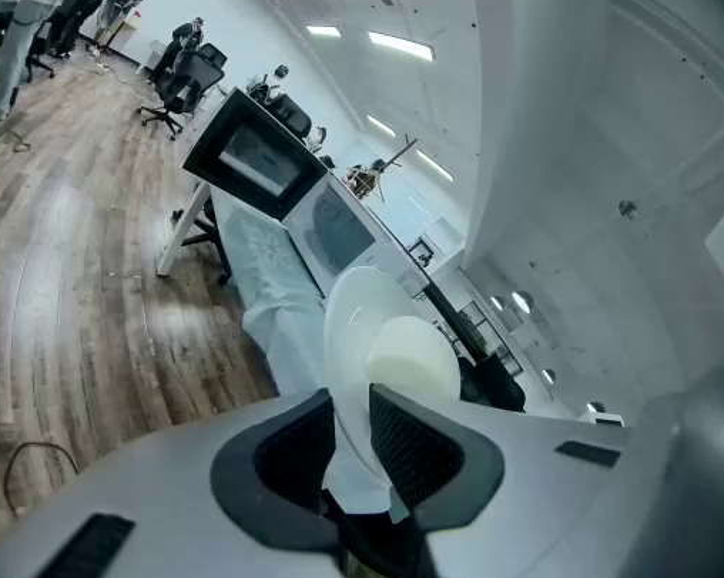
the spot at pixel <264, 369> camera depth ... 111.2 centimetres
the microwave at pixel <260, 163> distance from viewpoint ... 50.0 centimetres
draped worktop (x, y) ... <262, 299>
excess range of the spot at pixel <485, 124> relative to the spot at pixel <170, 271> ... 32.0 centimetres
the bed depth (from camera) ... not in this picture
